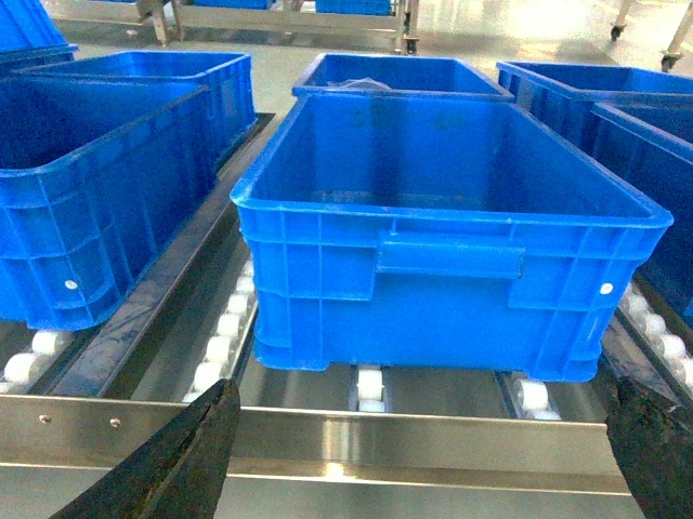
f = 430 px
Query: Tell me how far it is between the spot at pixel (x=42, y=458) and the crate at pixel (x=444, y=239).
Result: 39.0 cm
Query: How much distance separates the camera from the crate at pixel (x=444, y=239)?
Result: 30.4 cm
Query: How far away does the spot at pixel (x=639, y=170) sit from the point where this was shot?
Result: 58.3 cm
Query: I'd like to know the distance between the spot at pixel (x=261, y=228) and the spot at pixel (x=28, y=316).
Result: 26.8 cm
Query: What is the direct line distance between the spot at pixel (x=353, y=279) and the spot at pixel (x=407, y=311)?
Result: 5.9 cm
Query: Which has more distance from the camera: the spot at pixel (x=42, y=458) or the spot at pixel (x=261, y=228)?
Result: the spot at pixel (x=42, y=458)
